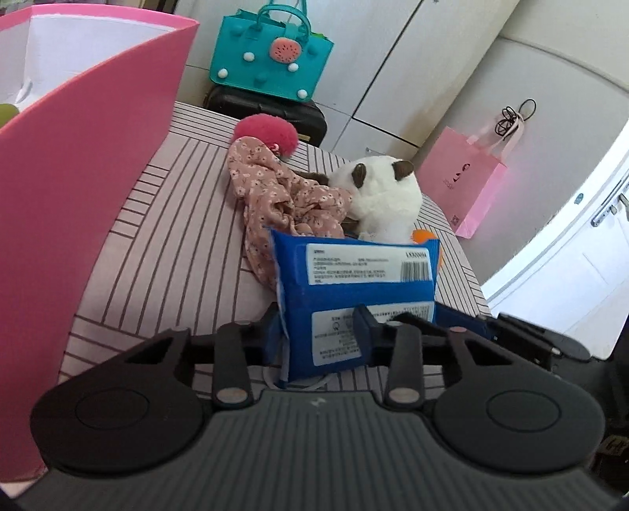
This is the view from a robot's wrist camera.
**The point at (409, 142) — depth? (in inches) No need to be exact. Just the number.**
44

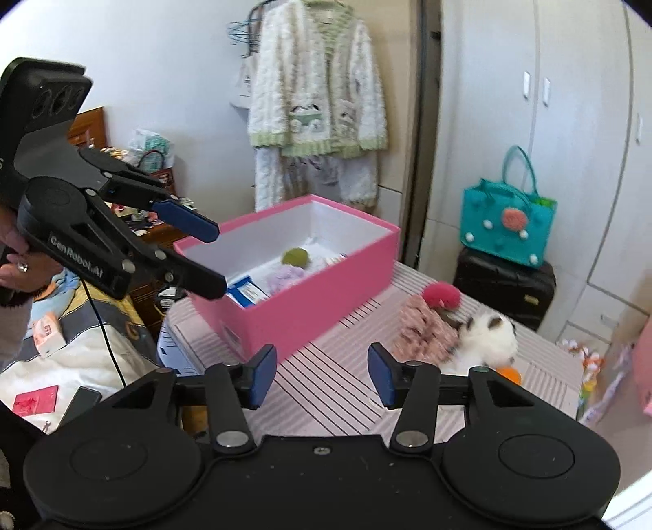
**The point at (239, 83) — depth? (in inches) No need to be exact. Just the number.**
50

